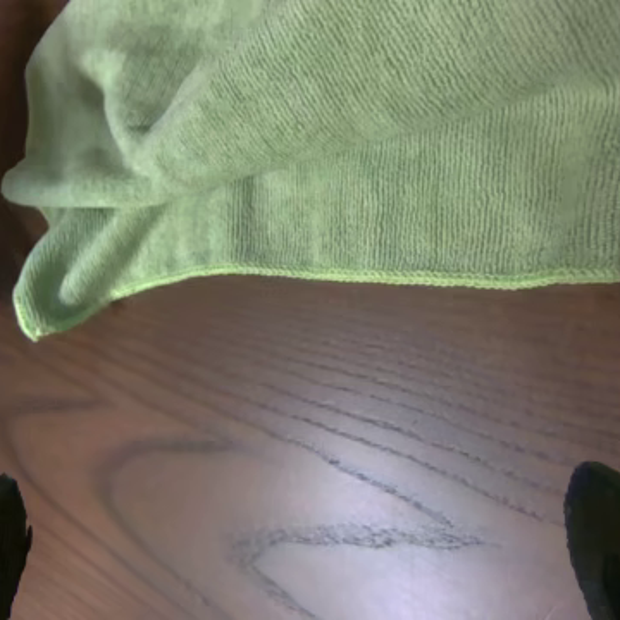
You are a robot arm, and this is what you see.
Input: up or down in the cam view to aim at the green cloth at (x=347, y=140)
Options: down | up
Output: up
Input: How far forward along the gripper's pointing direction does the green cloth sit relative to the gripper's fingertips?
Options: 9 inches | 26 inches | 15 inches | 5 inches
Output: 5 inches
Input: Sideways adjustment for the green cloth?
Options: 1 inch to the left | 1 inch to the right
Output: 1 inch to the right
